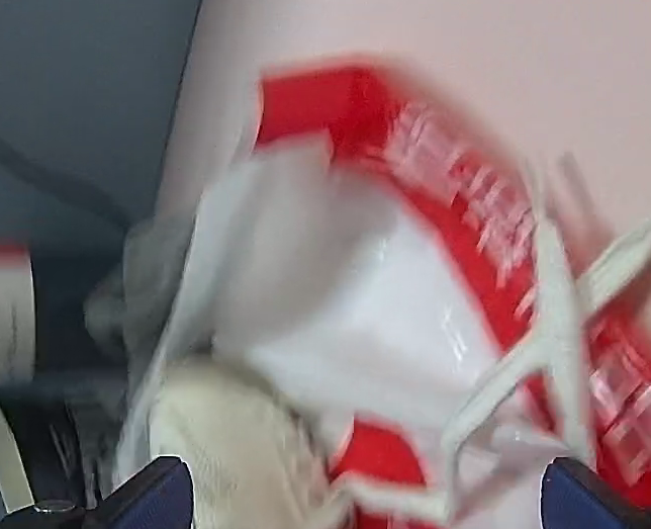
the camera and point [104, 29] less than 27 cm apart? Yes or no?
No.
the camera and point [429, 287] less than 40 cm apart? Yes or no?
Yes.
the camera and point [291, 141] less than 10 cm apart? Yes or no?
No.
